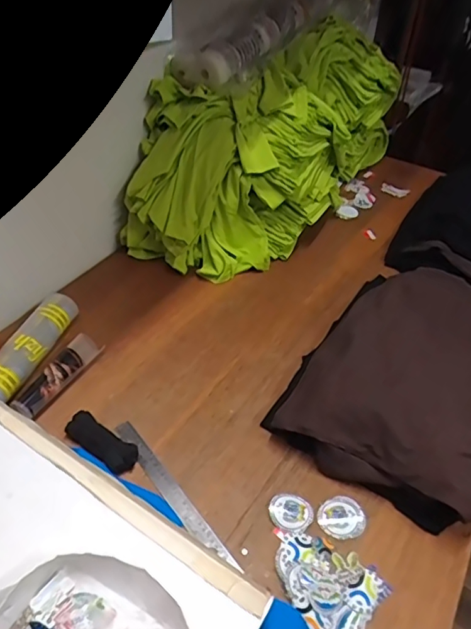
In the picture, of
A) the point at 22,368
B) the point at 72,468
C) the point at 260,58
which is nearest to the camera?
the point at 72,468

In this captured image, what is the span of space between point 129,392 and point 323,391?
1.114 ft

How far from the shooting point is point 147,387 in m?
0.903

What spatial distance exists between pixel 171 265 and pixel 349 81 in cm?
68.5

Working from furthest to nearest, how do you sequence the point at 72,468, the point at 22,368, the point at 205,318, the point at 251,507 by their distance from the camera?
the point at 205,318
the point at 22,368
the point at 251,507
the point at 72,468

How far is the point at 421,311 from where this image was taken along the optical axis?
1.070 m

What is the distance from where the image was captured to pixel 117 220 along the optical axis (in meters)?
1.188

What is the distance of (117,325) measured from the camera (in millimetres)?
1049

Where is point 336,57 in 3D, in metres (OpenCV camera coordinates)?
(0.259, -0.661, 1.300)

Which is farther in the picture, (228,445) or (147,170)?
(147,170)

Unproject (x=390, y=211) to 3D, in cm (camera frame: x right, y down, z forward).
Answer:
(43.0, -28.4, 139.3)

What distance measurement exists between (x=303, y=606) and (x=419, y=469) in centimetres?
24.7

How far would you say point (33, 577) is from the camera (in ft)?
1.558

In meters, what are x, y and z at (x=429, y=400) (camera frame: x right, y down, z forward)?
(0.327, 0.144, 0.846)

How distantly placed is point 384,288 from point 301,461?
458mm

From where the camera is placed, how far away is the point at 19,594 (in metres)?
0.469

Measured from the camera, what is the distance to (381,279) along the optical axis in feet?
3.856

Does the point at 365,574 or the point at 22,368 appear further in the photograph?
the point at 22,368

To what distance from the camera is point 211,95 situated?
1.072 m

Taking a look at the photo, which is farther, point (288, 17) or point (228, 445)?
point (288, 17)

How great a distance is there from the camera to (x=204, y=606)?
503 millimetres

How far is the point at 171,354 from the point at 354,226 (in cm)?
65.3

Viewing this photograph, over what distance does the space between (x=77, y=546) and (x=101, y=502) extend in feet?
0.172
